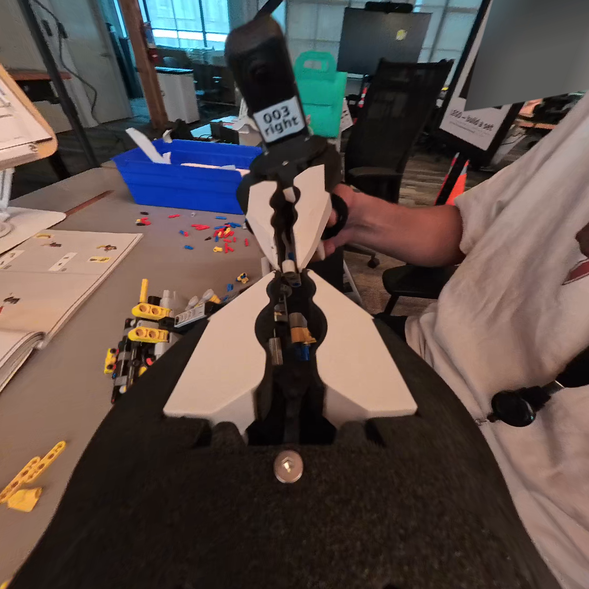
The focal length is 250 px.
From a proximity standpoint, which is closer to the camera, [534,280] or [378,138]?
[534,280]

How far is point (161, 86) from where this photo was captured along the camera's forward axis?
4.223 meters

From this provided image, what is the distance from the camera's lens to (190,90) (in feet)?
14.844

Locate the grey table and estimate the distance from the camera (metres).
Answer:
[178, 271], 0.423 metres

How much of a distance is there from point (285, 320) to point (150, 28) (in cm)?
513.0

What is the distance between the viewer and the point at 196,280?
408mm

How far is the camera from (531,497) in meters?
0.221

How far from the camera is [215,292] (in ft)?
1.278

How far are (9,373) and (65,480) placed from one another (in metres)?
0.144

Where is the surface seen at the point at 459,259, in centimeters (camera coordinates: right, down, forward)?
(27.9, -6.0, 41.9)

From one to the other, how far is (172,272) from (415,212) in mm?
408

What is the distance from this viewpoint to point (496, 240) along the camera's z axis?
0.315m

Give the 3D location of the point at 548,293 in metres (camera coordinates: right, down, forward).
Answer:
(0.247, -0.001, 0.240)

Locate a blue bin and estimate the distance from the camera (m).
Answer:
(178, 178), 0.538 m

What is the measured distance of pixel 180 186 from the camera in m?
0.551

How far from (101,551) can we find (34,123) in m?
0.704

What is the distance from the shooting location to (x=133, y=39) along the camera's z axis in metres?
3.192

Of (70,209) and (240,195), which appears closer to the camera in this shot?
(240,195)

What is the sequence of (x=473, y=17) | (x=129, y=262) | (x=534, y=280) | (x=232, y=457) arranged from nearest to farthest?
1. (x=232, y=457)
2. (x=534, y=280)
3. (x=129, y=262)
4. (x=473, y=17)
